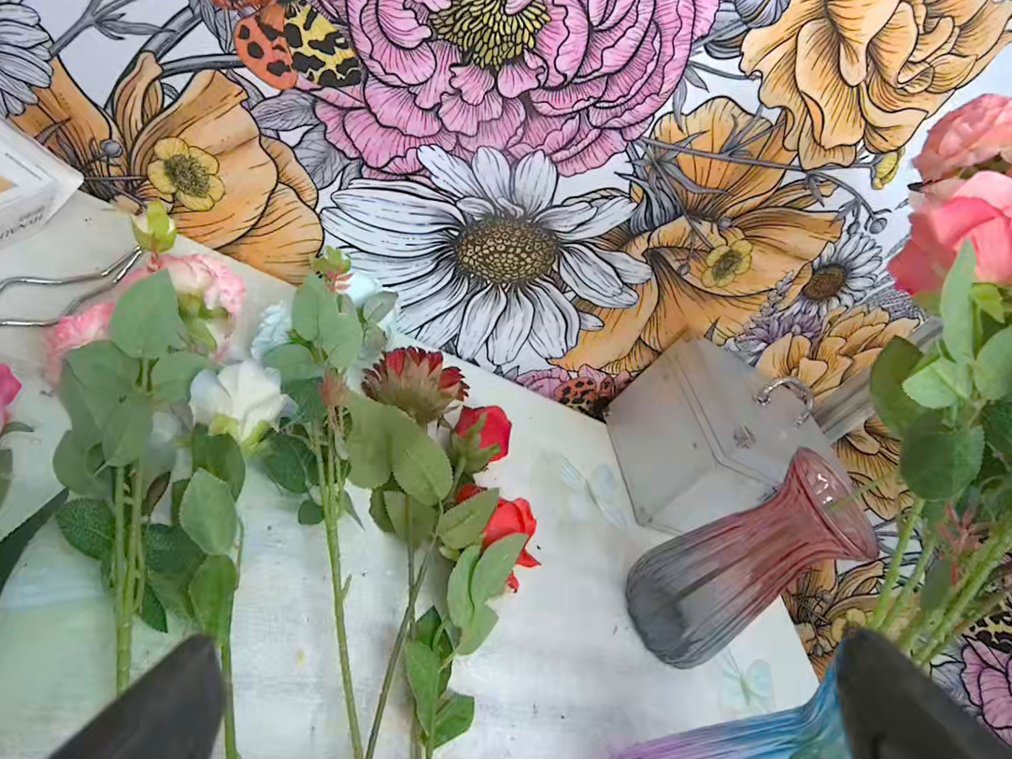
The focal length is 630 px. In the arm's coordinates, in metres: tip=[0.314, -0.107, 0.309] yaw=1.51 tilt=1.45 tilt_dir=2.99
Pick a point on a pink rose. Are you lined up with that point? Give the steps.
Pink rose: pixel (997, 215)
Going straight down, the gripper lands: below the image
Offset right in the image ≈ 0.224 m
Offset up in the image ≈ 0.254 m
Image right, in the arm's axes = (cos(yaw), sin(yaw)) = (cos(1.51), sin(1.51)) = (0.061, 0.998)
Image up, in the arm's axes = (-sin(yaw), cos(yaw)) = (-0.998, 0.061)
Move = offset right · image right + offset up · image up = 0.224 · (0.061, 0.998) + 0.254 · (-0.998, 0.061) = (-0.240, 0.239) m
Goal = tip + move = (0.314, -0.107) + (-0.240, 0.239) = (0.074, 0.132) m
Length of the move = √((-0.240)² + 0.239²) = 0.339 m
Lined up (within 0.02 m)? 0.339 ≥ 0.02, so no
